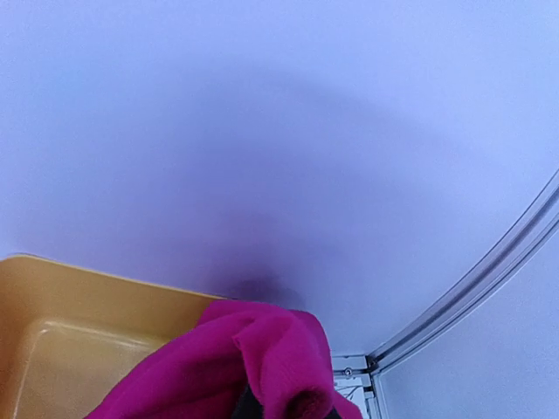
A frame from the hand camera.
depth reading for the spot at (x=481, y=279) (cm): 27
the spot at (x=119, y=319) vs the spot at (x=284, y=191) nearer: spot at (x=284, y=191)
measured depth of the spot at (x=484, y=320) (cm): 27
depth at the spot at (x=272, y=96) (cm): 14
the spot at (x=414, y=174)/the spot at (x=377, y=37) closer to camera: spot at (x=377, y=37)
